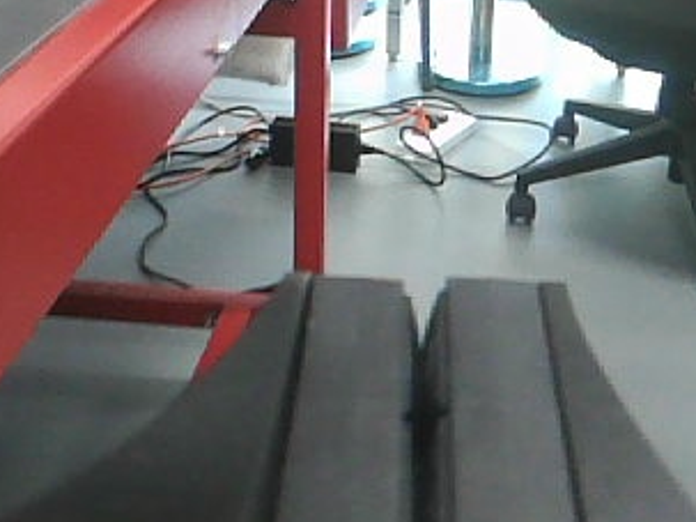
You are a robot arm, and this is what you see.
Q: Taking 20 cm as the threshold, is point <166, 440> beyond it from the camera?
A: No.
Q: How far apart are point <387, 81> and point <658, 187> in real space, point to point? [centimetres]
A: 72.9
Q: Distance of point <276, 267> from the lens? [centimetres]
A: 190.8
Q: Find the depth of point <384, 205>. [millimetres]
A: 2108
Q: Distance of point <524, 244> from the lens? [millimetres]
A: 1980
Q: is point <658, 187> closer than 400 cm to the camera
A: Yes.
